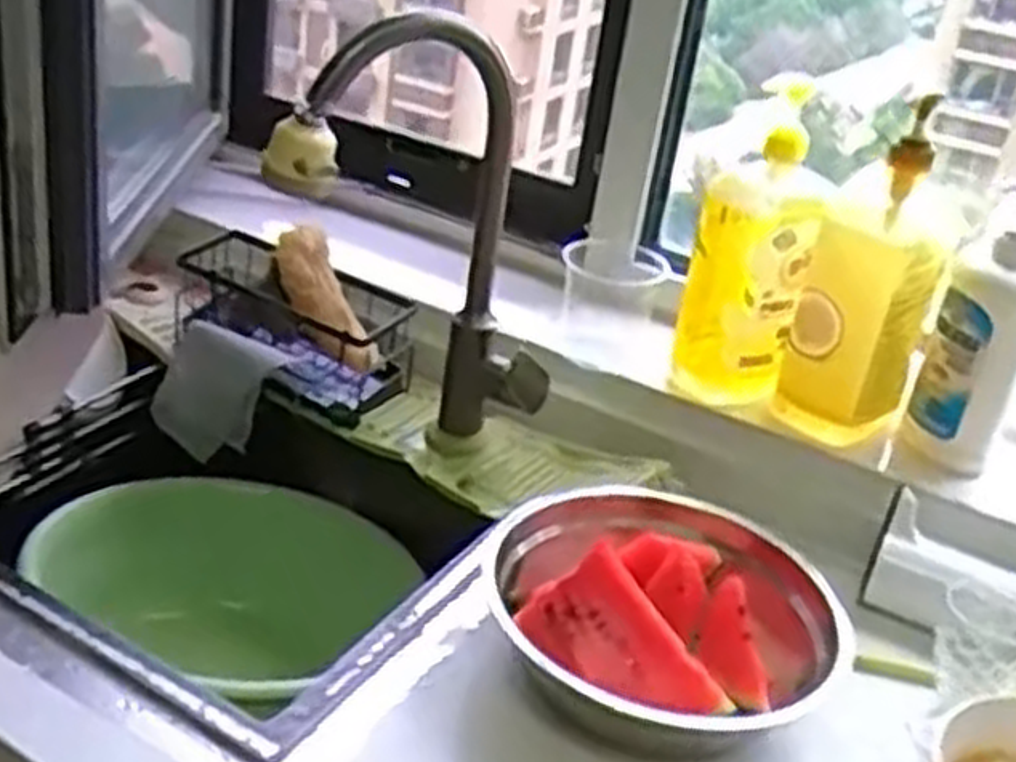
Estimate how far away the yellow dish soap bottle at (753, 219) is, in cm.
104.5
